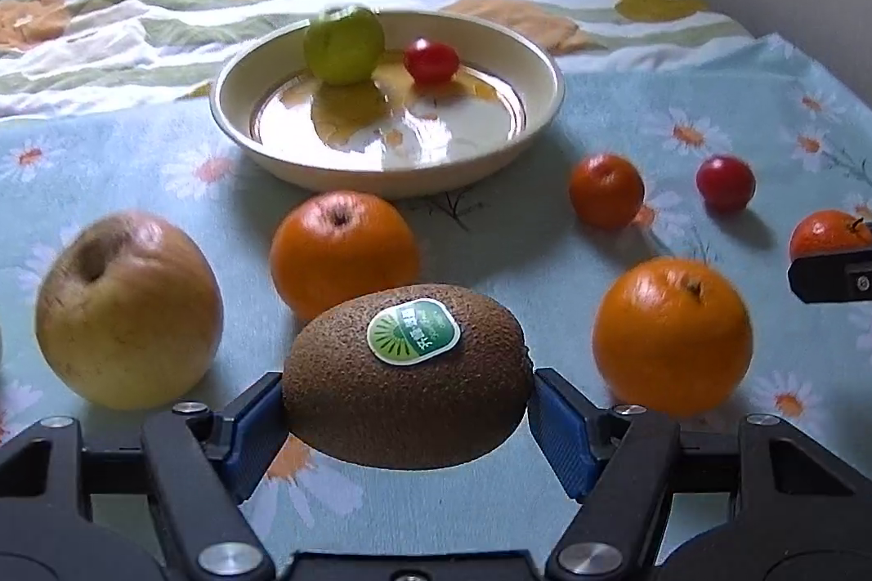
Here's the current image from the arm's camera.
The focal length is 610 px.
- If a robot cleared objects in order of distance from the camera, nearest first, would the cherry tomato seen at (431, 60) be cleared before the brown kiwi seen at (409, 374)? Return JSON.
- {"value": "no"}
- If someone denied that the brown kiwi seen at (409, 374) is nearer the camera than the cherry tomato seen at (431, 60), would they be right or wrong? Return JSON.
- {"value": "wrong"}
